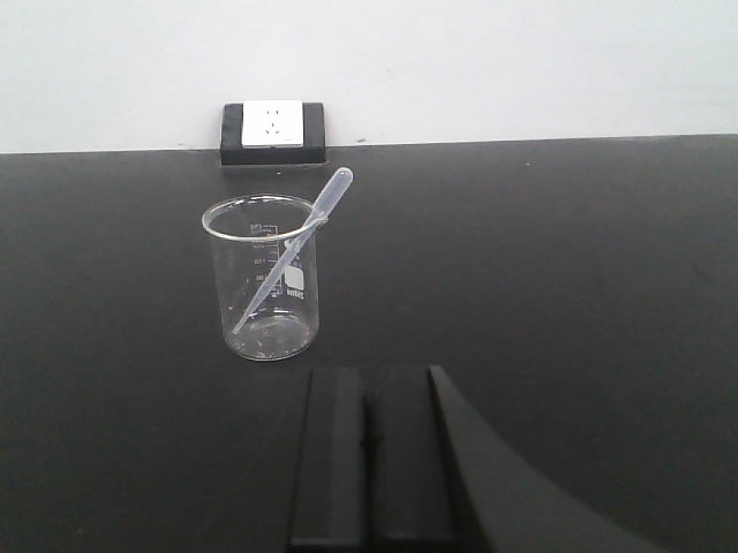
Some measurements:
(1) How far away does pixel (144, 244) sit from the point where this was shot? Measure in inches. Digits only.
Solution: 22.8
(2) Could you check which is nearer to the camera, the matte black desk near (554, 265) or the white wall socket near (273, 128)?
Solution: matte black desk
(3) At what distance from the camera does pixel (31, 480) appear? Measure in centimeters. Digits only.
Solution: 30.7
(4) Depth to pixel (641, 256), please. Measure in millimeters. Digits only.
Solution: 534
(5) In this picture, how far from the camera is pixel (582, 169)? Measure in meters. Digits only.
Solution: 0.772
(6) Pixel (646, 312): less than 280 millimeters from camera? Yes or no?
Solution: No
